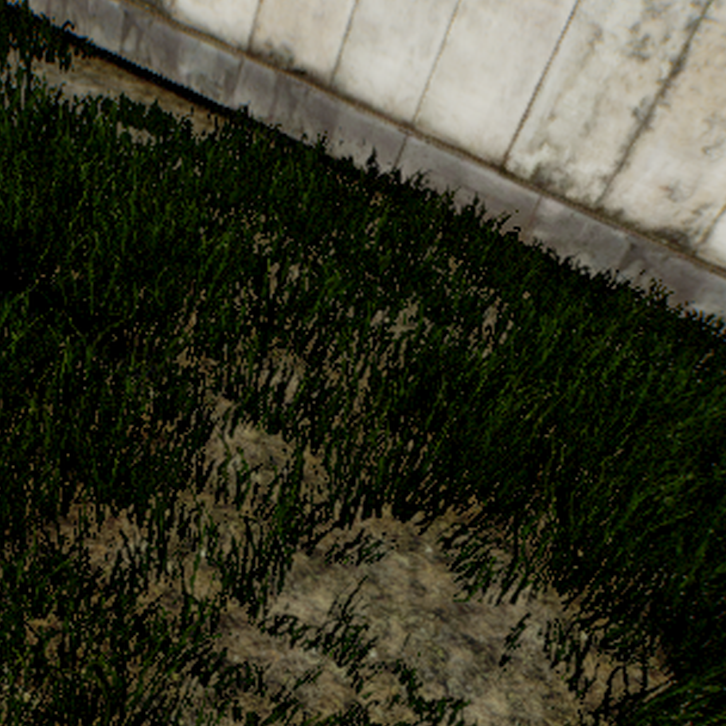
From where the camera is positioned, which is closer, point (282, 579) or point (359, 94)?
point (282, 579)

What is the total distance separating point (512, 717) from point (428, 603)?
748mm

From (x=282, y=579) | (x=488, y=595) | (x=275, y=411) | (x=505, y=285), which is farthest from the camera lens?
(x=505, y=285)

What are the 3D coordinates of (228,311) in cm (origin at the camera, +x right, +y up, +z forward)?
(-99, 33, 555)

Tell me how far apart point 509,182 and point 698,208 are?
6.97 ft

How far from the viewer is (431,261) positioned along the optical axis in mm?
8658

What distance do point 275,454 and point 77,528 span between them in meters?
1.47

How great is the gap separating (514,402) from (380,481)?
180 cm

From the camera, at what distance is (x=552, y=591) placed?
460 cm

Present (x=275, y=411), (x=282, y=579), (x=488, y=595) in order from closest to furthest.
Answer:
(x=282, y=579)
(x=488, y=595)
(x=275, y=411)

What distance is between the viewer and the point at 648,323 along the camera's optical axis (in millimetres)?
8894

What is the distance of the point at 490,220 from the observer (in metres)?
9.96

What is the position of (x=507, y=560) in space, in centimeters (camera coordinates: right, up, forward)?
(88, -124, 470)

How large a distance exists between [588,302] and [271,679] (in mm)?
6484

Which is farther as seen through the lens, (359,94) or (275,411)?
(359,94)

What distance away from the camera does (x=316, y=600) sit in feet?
12.4

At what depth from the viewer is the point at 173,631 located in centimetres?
310

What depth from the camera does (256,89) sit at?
10756mm

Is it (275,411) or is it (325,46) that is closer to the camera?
(275,411)

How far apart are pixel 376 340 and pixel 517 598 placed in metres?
2.75

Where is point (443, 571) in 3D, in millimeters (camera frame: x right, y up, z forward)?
(458, -1233, 4369)

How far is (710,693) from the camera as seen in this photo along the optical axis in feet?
11.6

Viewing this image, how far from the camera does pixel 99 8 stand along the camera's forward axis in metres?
11.2
